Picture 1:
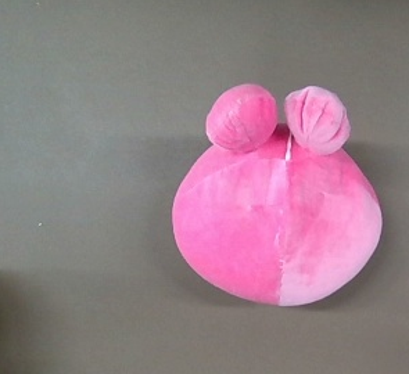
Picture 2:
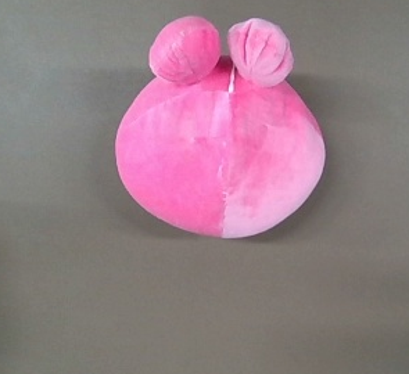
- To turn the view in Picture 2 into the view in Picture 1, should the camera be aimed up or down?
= up
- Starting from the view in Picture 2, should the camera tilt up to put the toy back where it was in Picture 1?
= yes
